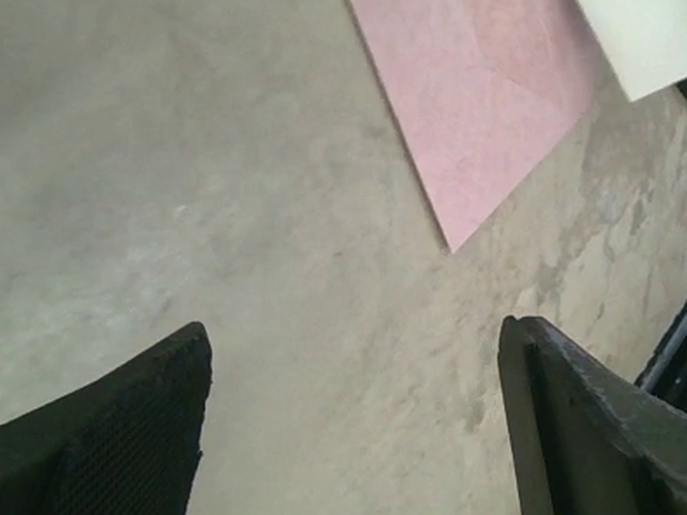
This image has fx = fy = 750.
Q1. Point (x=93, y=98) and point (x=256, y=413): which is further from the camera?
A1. point (x=256, y=413)

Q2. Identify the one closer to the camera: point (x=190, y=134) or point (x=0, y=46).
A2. point (x=0, y=46)

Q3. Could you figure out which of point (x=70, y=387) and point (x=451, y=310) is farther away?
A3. point (x=451, y=310)

